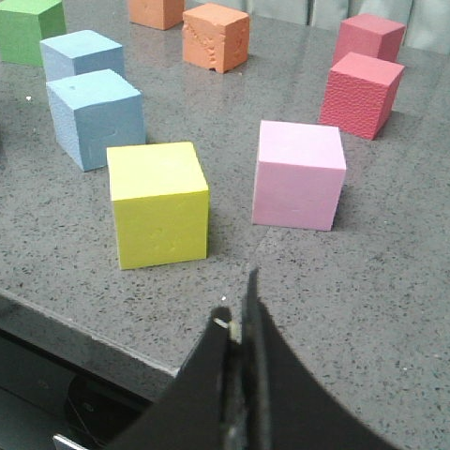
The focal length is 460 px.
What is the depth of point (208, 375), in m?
0.08
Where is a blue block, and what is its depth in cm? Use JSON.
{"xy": [96, 107], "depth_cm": 37.3}
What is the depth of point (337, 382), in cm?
26.3
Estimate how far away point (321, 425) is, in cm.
6.6
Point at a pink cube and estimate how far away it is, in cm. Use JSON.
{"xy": [302, 168], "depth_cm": 32.6}
